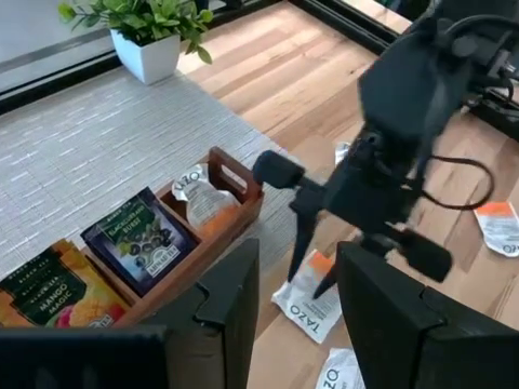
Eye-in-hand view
Operator: Of the two sideways gaps around the dark sachet at x=138, y=239, is the gap to the left border the smaller one?
Robot: Yes.
Operator: Swinging the camera left or right would put the dark sachet at x=138, y=239 closer to the centre of view. Which is it?
Robot: Left.
